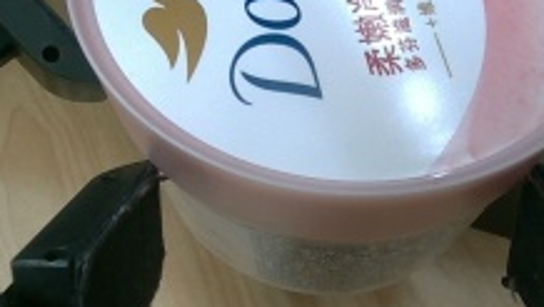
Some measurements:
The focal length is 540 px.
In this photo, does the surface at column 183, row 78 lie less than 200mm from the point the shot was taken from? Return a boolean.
True
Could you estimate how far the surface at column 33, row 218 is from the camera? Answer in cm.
21.1
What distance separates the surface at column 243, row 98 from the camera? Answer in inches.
2.7
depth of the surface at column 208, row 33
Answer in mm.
73
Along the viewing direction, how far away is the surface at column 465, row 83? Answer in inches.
2.6
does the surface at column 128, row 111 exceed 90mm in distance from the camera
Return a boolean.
False
